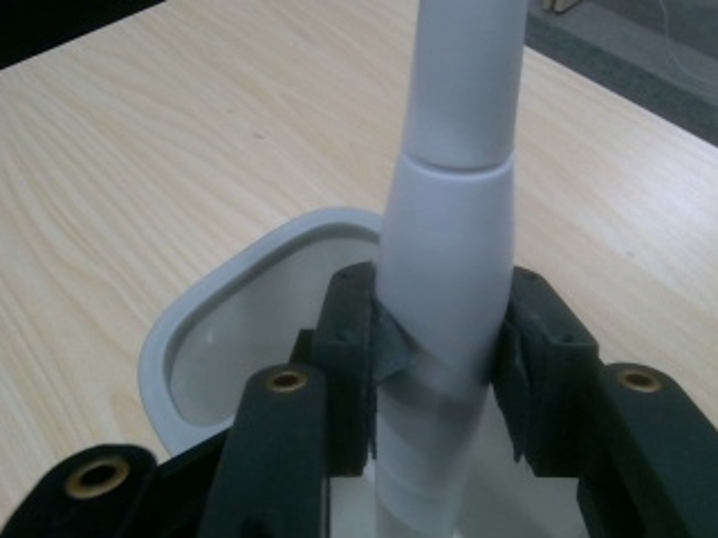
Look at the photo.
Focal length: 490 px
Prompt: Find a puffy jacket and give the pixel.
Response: No puffy jacket in view

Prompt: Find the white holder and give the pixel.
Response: (191, 337)

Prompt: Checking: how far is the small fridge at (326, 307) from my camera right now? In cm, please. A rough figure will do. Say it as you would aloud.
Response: Small fridge not visible

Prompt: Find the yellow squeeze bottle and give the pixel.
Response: Not in view

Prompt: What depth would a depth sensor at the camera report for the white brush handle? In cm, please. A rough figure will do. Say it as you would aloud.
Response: Eight centimetres

